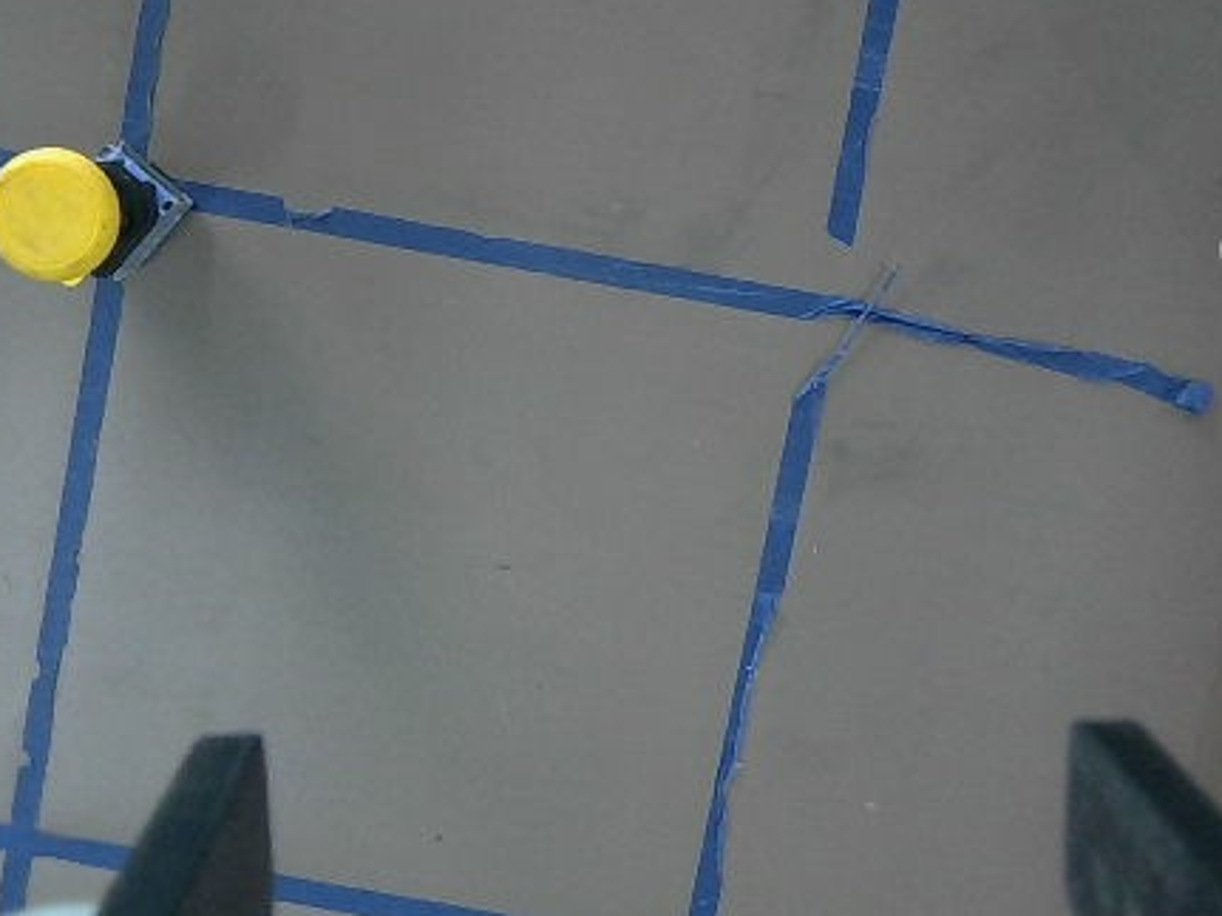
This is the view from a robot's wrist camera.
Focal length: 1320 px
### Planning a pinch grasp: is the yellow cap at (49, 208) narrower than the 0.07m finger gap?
yep

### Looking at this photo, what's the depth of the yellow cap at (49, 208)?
about 37.4cm

